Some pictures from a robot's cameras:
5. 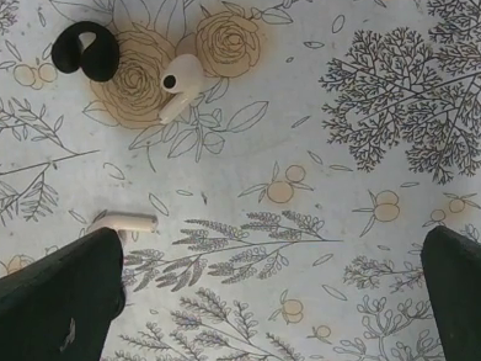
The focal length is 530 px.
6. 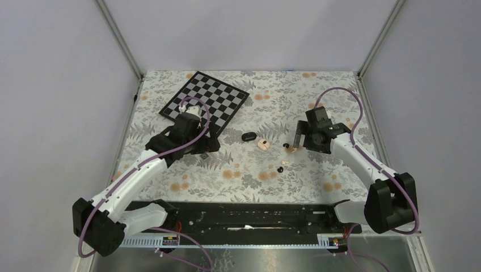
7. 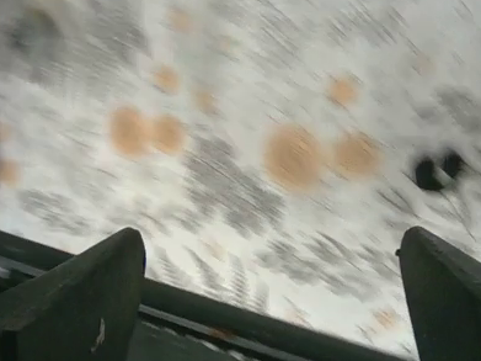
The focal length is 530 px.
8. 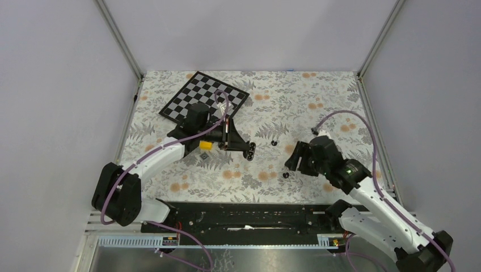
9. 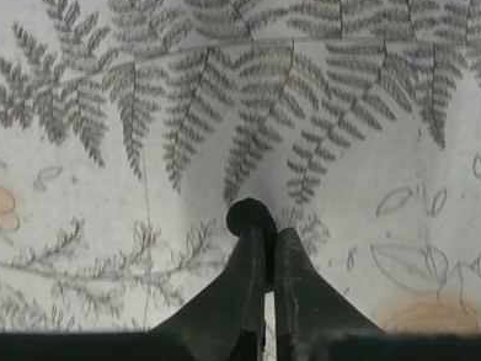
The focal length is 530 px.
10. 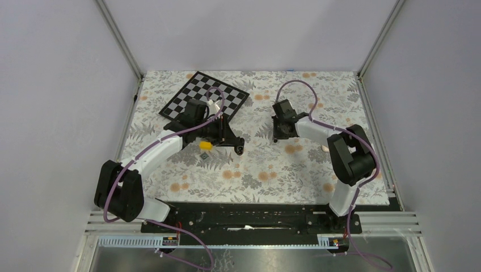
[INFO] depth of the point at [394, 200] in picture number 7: 29.6 cm.
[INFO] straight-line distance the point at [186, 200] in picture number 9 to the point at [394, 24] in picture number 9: 8.1 cm.
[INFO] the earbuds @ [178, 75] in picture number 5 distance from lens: 20.5 cm.
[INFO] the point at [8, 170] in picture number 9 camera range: 17.8 cm.
